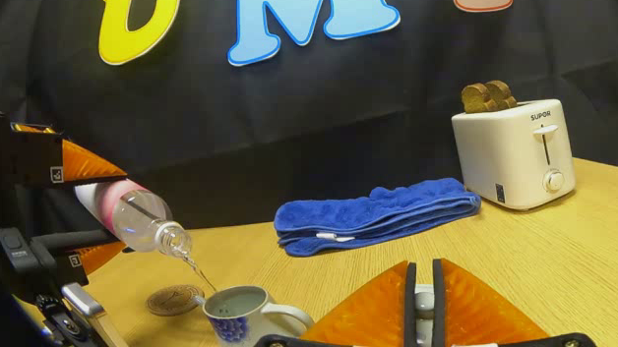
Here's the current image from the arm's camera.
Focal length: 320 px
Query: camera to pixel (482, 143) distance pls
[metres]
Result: Estimated at 0.428 m.
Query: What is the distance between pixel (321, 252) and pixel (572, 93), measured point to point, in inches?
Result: Around 26.5 in, point to point.
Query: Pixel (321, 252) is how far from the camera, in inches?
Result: Approximately 18.6 in.
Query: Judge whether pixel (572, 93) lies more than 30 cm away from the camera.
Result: yes
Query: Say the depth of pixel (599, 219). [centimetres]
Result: I'd estimate 25.3 cm.
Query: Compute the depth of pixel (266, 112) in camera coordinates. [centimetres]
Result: 67.2 cm.
